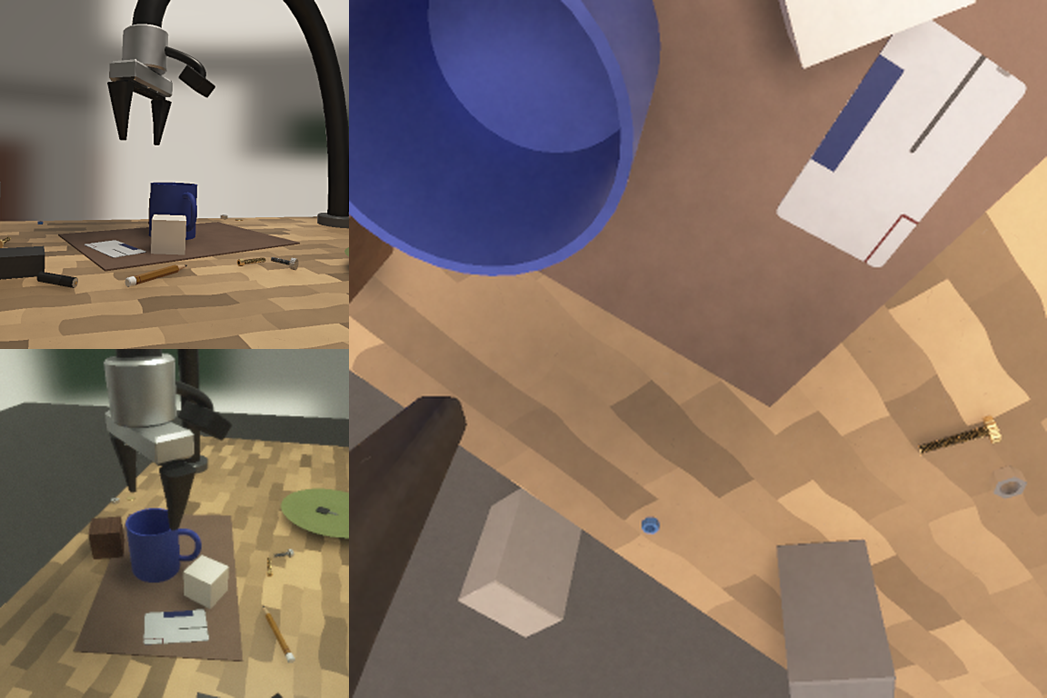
the bolt at (965, 437) distance from viewpoint: 32.3 centimeters
the nut at (650, 525) camera distance: 38.6 centimeters
the mug at (469, 118) camera distance: 22.9 centimeters
the card at (900, 142) depth: 23.7 centimeters
